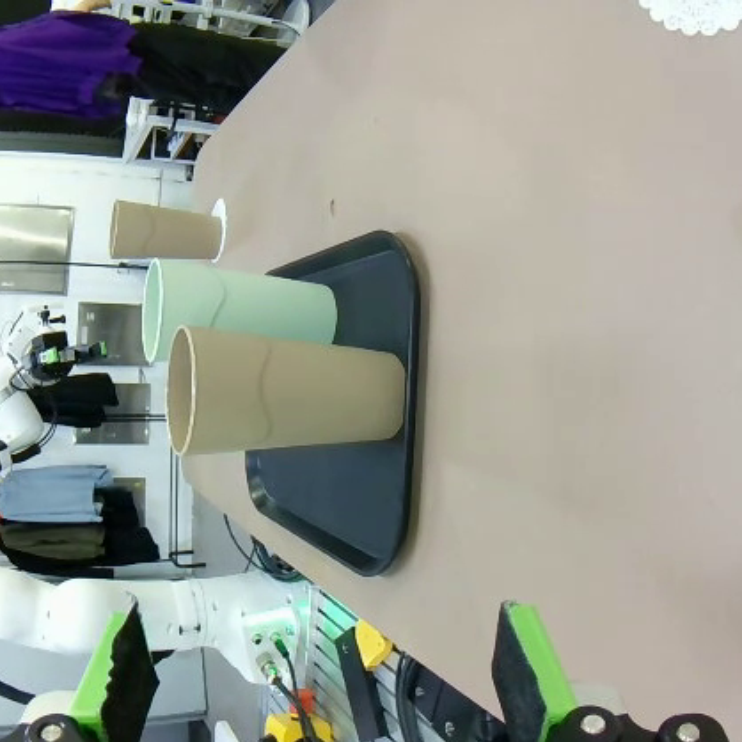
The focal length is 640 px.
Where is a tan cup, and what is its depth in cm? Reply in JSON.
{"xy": [244, 391], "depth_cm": 39.1}
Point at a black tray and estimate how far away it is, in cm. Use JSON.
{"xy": [338, 496], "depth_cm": 55.3}
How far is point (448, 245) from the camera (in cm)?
40.8
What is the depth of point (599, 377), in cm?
29.7
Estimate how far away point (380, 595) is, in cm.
49.3
